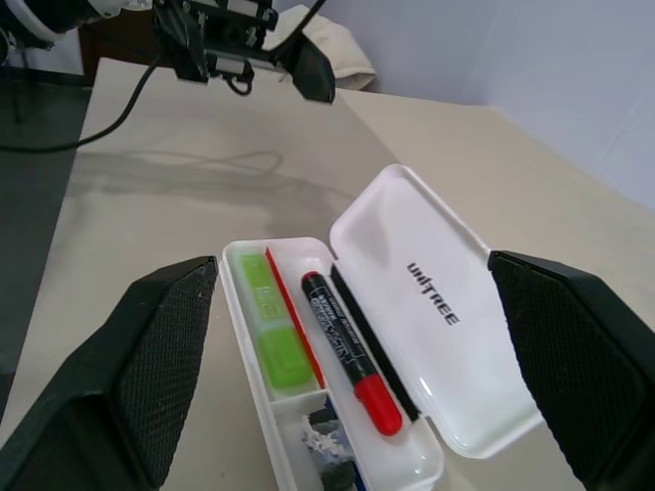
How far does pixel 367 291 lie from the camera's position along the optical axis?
11.63 inches

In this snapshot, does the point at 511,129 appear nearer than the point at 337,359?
No

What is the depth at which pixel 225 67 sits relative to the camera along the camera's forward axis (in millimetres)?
273

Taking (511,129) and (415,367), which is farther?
(511,129)

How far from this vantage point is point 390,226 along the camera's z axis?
29.3cm

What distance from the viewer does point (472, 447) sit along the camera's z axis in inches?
8.56

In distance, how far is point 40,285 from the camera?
267mm

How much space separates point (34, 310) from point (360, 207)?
0.231 metres

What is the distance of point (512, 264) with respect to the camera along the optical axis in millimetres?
93

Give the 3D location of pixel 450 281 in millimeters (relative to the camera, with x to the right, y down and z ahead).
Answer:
(82, 24, 253)

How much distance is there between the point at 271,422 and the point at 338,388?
0.166 ft

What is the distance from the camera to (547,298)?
0.078 metres

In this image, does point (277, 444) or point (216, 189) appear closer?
point (277, 444)

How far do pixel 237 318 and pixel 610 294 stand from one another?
234mm

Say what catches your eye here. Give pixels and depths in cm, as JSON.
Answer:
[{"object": "red marker", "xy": [351, 349], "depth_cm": 25.5}, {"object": "thin red divider", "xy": [295, 318], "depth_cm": 26.9}, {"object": "light-green marker", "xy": [268, 323], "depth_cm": 26.6}]

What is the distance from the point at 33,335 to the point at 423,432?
23.8 centimetres

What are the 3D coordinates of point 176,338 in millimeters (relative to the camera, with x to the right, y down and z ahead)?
(-27, 18, 75)

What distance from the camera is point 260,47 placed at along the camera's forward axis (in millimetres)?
278
